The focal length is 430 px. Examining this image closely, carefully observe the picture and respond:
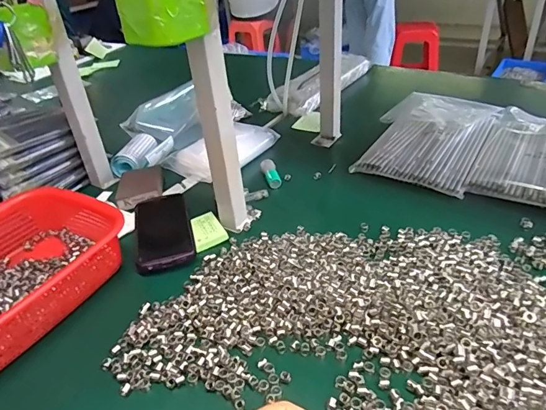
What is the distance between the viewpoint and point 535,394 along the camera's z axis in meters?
0.374

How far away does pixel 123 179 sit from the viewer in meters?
0.750

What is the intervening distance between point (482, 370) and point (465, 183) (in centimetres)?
36.1

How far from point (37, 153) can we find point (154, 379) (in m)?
0.459

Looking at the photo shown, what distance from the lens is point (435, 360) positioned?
41.1 cm

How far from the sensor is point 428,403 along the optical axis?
37.8cm

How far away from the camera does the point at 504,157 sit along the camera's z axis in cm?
72.3

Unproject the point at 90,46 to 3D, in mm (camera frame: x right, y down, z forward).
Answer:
(-750, -648, 1751)

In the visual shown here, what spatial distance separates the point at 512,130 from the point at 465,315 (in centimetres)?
50.7

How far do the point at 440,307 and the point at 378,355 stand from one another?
0.087 metres

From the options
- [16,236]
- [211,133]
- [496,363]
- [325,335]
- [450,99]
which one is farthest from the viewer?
[450,99]

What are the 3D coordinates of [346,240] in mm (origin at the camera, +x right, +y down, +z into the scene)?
(99, 47, 577)

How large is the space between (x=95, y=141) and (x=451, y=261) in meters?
0.605

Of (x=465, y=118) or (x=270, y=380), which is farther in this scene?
(x=465, y=118)

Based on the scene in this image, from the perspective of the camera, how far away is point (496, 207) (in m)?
0.631

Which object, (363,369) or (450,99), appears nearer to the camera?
(363,369)

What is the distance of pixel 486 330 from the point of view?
1.374 feet

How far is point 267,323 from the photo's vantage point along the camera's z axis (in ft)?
1.535

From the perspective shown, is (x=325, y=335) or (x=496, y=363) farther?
(x=325, y=335)

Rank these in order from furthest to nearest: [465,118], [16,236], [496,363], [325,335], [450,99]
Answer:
[450,99], [465,118], [16,236], [325,335], [496,363]

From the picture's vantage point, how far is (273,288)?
500mm

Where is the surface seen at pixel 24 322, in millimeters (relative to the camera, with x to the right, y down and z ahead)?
(-263, 124, 452)

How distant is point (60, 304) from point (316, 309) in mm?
294
